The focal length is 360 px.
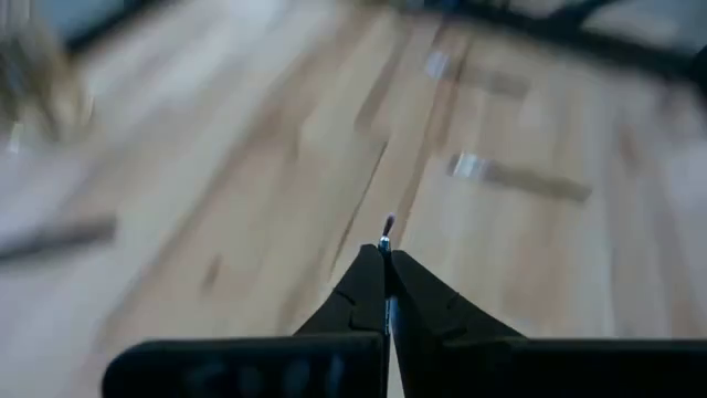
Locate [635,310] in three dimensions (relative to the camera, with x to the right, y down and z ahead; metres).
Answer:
(0.224, 0.087, 0.284)

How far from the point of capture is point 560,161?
375 millimetres

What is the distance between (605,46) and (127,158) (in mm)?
607

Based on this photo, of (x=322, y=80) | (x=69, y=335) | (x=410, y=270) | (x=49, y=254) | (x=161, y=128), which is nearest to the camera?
(x=410, y=270)

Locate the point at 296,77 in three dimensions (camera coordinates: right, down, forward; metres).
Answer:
(-0.069, -0.143, 0.410)

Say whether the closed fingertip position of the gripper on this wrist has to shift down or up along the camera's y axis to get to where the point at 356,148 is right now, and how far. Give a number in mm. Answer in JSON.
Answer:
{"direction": "up", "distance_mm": 72}

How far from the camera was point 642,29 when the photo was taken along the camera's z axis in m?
0.535

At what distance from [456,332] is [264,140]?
1.045 ft

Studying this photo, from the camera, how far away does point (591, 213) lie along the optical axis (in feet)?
1.107

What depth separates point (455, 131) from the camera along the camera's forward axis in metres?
0.385

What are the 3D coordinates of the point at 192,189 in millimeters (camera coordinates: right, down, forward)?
(-141, -11, 307)

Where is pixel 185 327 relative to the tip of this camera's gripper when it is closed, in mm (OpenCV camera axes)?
(-127, 66, 133)

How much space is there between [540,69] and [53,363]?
573 millimetres

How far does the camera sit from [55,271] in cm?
25.5

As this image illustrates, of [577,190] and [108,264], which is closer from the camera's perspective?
[108,264]

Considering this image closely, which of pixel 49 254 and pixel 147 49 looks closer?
pixel 49 254

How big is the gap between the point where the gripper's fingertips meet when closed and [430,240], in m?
0.201

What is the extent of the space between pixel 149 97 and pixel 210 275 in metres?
0.220

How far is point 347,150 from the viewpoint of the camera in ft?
1.155

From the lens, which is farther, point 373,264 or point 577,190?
point 577,190

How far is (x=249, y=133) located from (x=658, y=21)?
653 millimetres

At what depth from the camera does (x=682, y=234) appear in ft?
1.096

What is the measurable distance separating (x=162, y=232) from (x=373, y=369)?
0.950 ft

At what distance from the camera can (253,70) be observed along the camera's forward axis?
412mm

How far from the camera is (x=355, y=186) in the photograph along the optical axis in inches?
12.91

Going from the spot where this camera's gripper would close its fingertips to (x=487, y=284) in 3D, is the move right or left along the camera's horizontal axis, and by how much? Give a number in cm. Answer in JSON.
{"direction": "right", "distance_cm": 9.4}

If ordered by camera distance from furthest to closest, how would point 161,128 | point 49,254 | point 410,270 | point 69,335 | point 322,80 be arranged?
1. point 322,80
2. point 161,128
3. point 49,254
4. point 69,335
5. point 410,270
